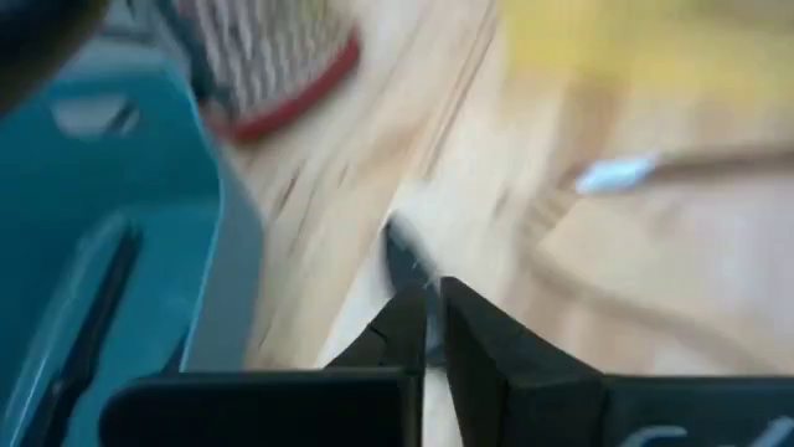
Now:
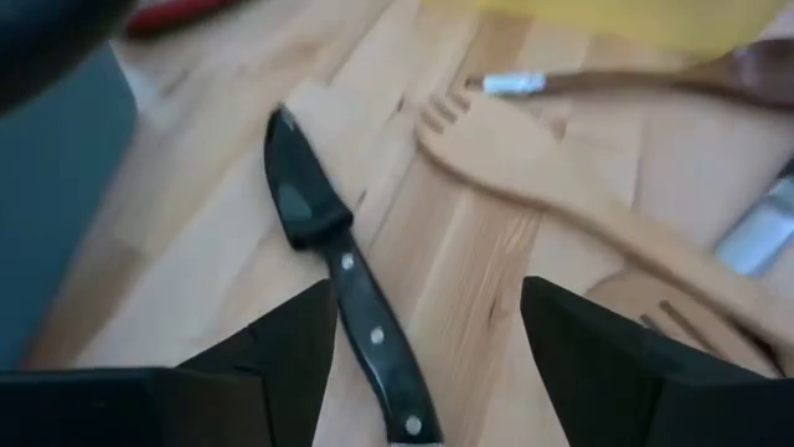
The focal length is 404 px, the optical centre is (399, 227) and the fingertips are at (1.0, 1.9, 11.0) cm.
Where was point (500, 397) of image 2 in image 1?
out of view
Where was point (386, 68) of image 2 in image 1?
[480, 161]
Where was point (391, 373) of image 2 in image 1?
out of view
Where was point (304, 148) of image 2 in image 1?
[419, 258]
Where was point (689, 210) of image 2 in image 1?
out of view
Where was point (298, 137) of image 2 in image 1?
[413, 252]
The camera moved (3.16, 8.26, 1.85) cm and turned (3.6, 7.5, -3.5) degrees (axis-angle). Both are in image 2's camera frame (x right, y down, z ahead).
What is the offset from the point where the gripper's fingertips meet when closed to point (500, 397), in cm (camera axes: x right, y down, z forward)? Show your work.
Match in image 1: out of view, so can't triangulate
Estimated depth ≈ 16.7 cm
Right of the camera = (x - centre x) · depth / focal length = (500 - 399) · 16.7 / 404 = 4.2 cm
Down from the camera = (y - centre y) · depth / focal length = (397 - 227) · 16.7 / 404 = 7.0 cm
Offset = (right, down, depth) - fingertips = (4.2, 7.0, 16.7) - (1.0, 1.9, 11.0) = (3.2, 5.1, 5.7) cm
Between the fingers? no
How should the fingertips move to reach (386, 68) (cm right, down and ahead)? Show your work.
Match in image 1: (480, 161)
Lens distortion: small
Without the rotation = (480, 161) rotated by (-3.6, -7.5, 3.5) degrees = (429, 191)
Parallax in y = 191 - 68 = 123 px
Pixels from centre = 191 - 227 = -36 px
Depth = (focal length · move down - pixels from centre · move ahead) / parallax = (404 · 8.26 - (-36) · 1.85) / 123 = (3337.04 - (-66.6)) / 123 = 3403.64 / 123 = 27.7 cm
Right of the camera = (x - centre x) · depth / focal length = (386 - 399) · 27.7 / 404 = -0.9 cm
Down from the camera = (y - centre y) · depth / focal length = (68 - 227) · 27.7 / 404 = -10.9 cm
Offset = (right, down, depth) - fingertips = (-0.9, -10.9, 27.7) - (1.0, 1.9, 11.0) = (-1.9, -12.8, 16.7) cm
Between the fingers? no
